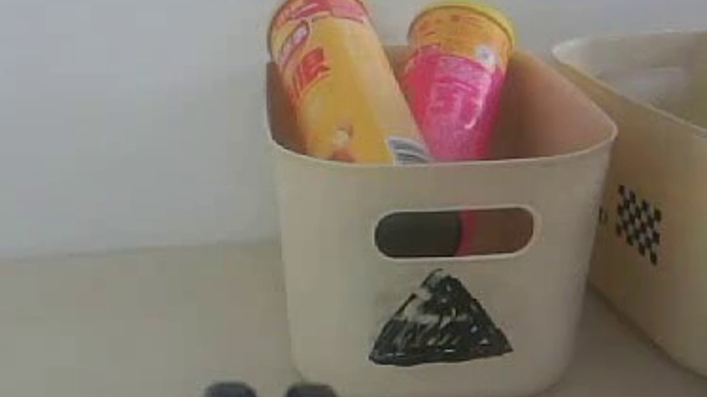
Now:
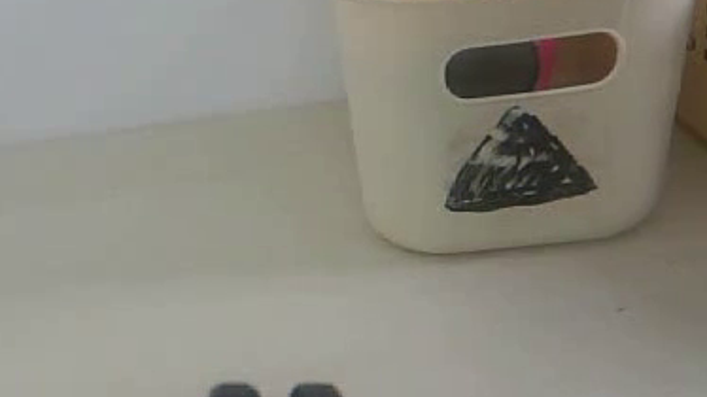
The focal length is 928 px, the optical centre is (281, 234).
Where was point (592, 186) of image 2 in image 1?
[508, 348]
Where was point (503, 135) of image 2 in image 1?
[427, 294]
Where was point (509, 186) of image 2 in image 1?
[431, 343]
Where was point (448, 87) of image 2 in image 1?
[378, 246]
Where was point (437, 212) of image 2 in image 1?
[362, 363]
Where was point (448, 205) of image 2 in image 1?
[373, 357]
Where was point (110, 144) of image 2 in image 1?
[43, 270]
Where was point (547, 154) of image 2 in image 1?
[467, 315]
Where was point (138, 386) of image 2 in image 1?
out of view
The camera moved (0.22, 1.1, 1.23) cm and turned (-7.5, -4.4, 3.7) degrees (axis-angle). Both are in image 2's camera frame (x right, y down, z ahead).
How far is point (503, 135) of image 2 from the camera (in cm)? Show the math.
Match in image 1: (427, 294)
Lens distortion: small
With the camera's turn undone = (427, 294) rotated by (7.5, 4.4, -3.7) degrees = (501, 160)
Parallax in y = 160 - 135 = 25 px
Pixels from centre = 160 - 234 = -74 px
Depth = (focal length * move down - pixels from centre * move ahead) / parallax = (928 * 1.1 - (-74) * 1.23) / 25 = (1020.8 - (-91.02)) / 25 = 1111.82 / 25 = 44.5 cm
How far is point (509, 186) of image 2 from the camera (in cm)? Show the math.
Match in image 1: (431, 343)
Lens distortion: small
With the camera's turn undone = (431, 343) rotated by (7.5, 4.4, -3.7) degrees = (507, 209)
Parallax in y = 209 - 186 = 23 px
Pixels from centre = 209 - 234 = -25 px
Depth = (focal length * move down - pixels from centre * move ahead) / parallax = (928 * 1.1 - (-25) * 1.23) / 23 = (1020.8 - (-30.75)) / 23 = 1051.55 / 23 = 45.7 cm
